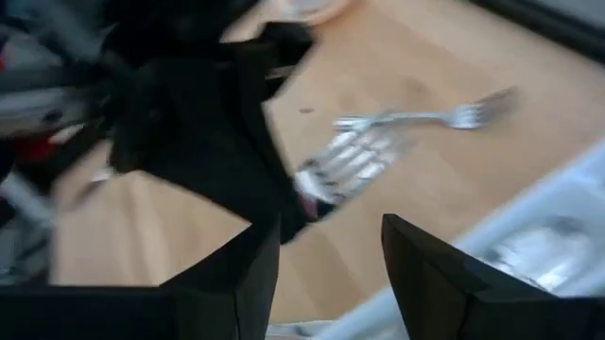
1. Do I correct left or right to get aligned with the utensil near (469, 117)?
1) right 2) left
1
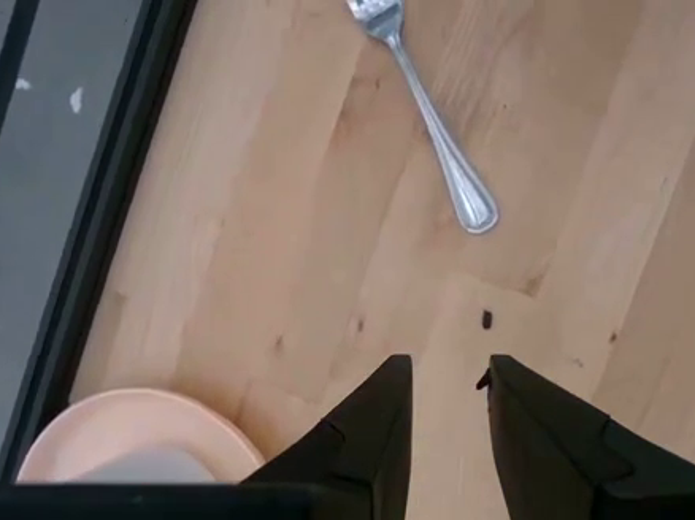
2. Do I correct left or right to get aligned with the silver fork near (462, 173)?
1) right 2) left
1
